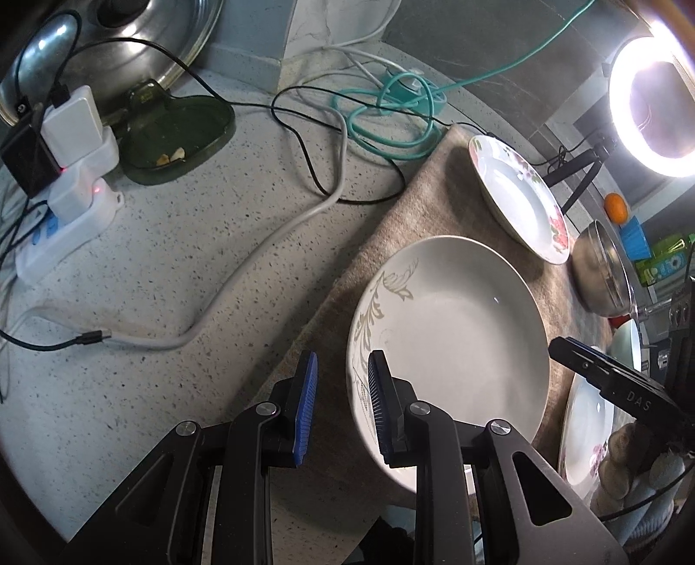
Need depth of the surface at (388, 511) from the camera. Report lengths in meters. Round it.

Estimated at 0.14 m.

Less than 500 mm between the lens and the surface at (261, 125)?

Yes

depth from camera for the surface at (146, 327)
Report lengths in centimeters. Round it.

Depth: 15 cm.

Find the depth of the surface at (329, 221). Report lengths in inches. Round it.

Its depth is about 9 in.

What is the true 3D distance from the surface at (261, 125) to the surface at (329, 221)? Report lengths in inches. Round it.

I'd say 6 in.

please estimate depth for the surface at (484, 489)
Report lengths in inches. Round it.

2 in from the camera.

